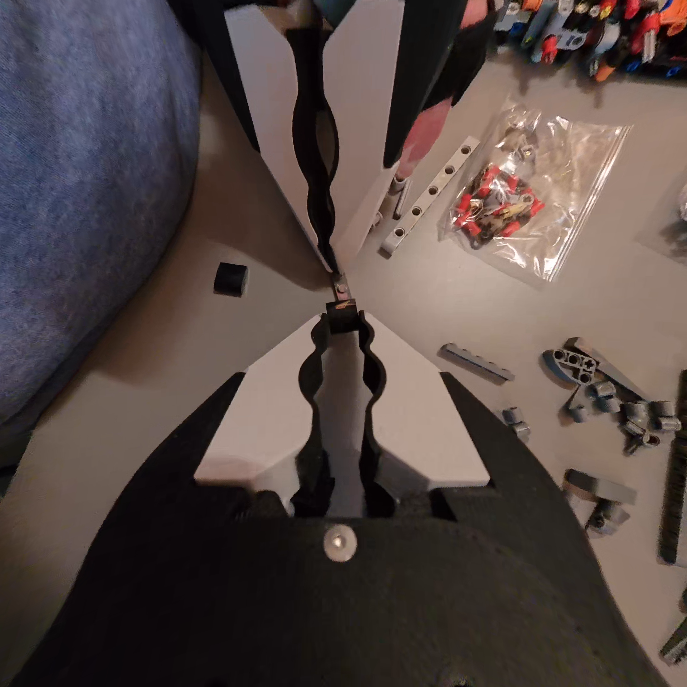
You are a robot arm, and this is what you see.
In camera coordinates, pixel (682, 63) has a depth of 7 inches.
The distance from the camera to pixel (267, 171) is 7 inches.
From pixel (331, 139) to pixel (124, 176) it is 5 inches.
For pixel (623, 424) versus pixel (393, 365), closer to the camera is pixel (393, 365).
In camera coordinates, pixel (331, 139) has a depth of 7 inches.
